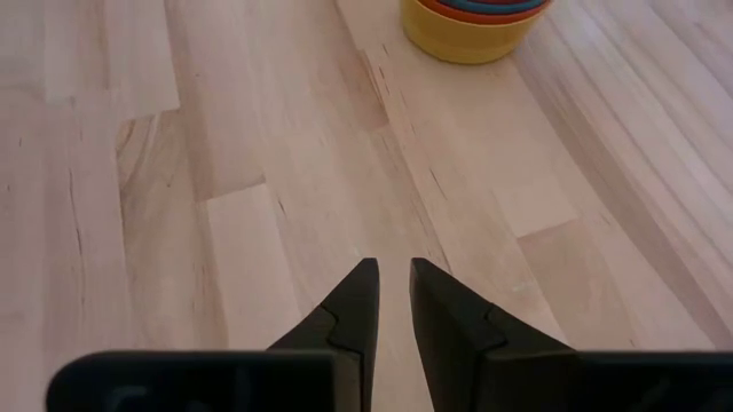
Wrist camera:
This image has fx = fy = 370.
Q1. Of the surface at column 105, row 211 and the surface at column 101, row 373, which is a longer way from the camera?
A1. Of the surface at column 105, row 211 and the surface at column 101, row 373, the more remote from the camera is the surface at column 105, row 211.

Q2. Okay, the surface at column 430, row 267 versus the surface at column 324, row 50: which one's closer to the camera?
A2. Between the surface at column 430, row 267 and the surface at column 324, row 50, the one that comes first in depth is the surface at column 430, row 267.

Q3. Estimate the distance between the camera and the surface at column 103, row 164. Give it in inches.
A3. The surface at column 103, row 164 is at a depth of 9.7 inches.

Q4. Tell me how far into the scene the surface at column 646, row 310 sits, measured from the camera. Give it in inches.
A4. The surface at column 646, row 310 appears at a camera distance of 8.5 inches.

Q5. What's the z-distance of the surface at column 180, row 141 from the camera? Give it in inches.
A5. The depth of the surface at column 180, row 141 is 10.0 inches.

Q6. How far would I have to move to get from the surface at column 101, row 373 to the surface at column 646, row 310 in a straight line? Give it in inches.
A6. The distance of the surface at column 101, row 373 from the surface at column 646, row 310 is about 10.4 inches.

